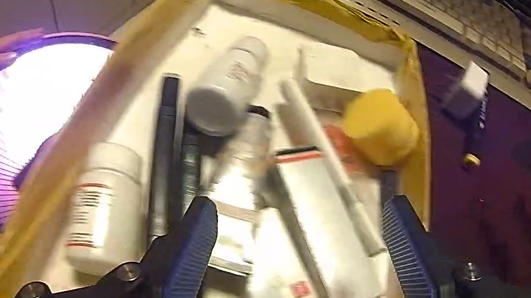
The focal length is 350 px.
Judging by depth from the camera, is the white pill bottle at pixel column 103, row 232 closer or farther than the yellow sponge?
closer
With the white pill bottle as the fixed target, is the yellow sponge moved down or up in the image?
down
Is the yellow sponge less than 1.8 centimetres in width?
no
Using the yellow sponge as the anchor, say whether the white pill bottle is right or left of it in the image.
left
